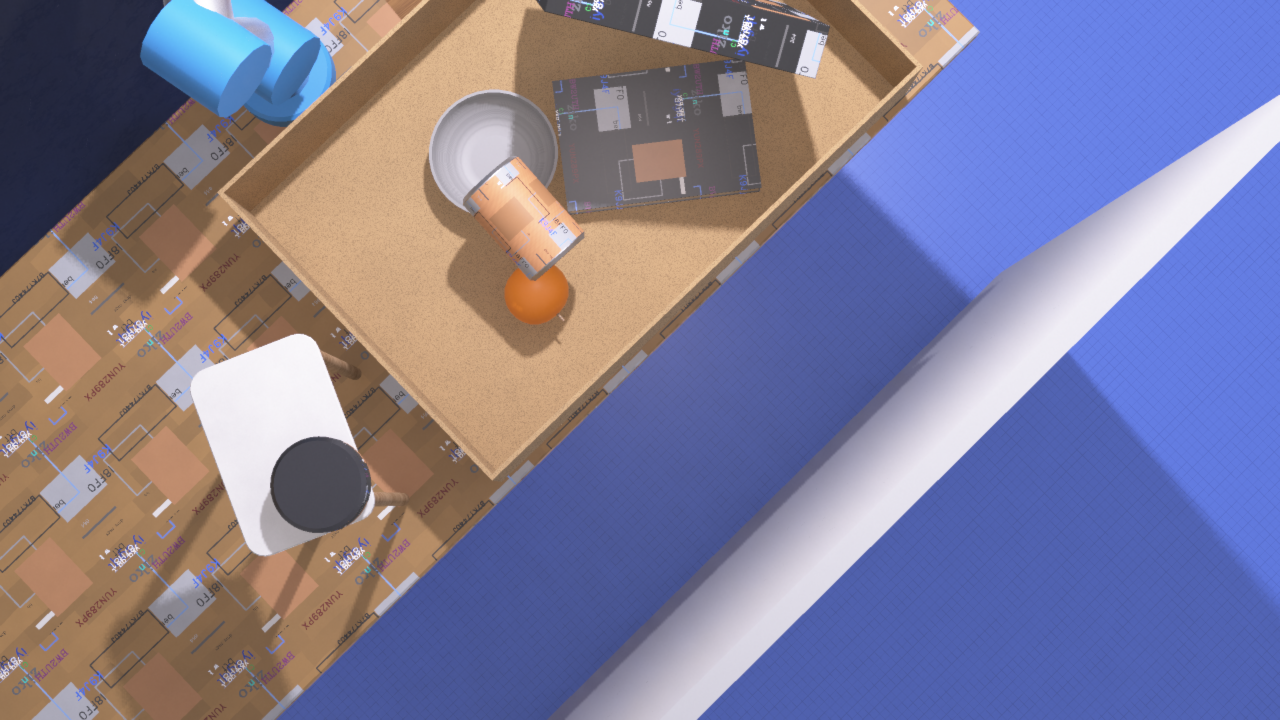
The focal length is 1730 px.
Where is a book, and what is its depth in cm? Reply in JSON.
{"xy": [656, 136], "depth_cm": 183.8}
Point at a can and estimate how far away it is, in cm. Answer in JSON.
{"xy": [320, 484], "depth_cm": 152.1}
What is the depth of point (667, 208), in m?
1.855
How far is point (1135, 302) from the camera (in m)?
2.605
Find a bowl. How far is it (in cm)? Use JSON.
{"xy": [489, 141], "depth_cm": 185.7}
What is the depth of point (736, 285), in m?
2.608
